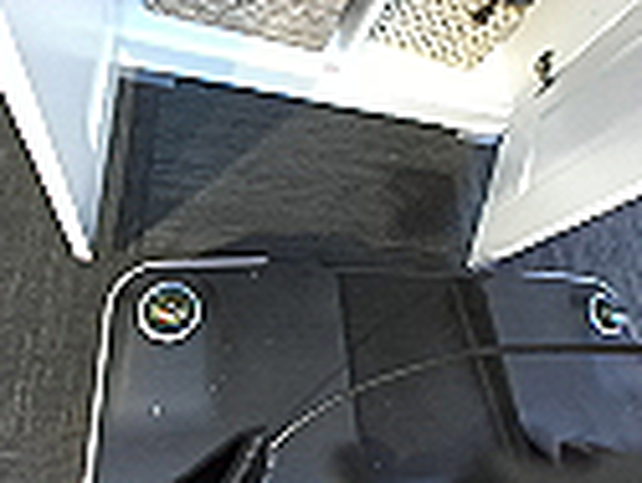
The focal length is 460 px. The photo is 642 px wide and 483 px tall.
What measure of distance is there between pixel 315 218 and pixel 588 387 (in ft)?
1.590

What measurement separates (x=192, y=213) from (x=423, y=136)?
513 millimetres

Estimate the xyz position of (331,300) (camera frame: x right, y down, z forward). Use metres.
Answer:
(0.011, 0.063, 0.485)

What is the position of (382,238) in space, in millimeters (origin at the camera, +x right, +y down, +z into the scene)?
(115, -4, 856)

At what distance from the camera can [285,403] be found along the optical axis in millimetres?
417

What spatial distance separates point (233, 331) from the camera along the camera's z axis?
43.4 centimetres

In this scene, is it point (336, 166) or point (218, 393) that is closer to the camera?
point (218, 393)

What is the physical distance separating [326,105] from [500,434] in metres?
0.664

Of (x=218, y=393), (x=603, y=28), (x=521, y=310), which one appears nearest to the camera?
(x=218, y=393)

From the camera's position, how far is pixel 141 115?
0.776 metres

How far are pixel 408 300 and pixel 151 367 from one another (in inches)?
12.18

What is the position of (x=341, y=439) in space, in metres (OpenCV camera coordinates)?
(0.019, 0.182, 0.417)

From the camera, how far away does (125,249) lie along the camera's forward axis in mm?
694

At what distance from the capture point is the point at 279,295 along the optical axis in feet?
1.537

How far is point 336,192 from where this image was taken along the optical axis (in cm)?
85.6

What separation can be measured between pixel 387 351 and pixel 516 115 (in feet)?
2.263

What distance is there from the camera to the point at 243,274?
466 millimetres

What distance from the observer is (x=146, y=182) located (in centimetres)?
74.0

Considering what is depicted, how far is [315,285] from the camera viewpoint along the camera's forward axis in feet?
1.602

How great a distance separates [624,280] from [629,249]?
8.7cm

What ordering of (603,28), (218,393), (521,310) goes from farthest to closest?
1. (603,28)
2. (521,310)
3. (218,393)

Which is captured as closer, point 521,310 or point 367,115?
point 521,310

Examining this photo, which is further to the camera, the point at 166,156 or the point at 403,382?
the point at 166,156
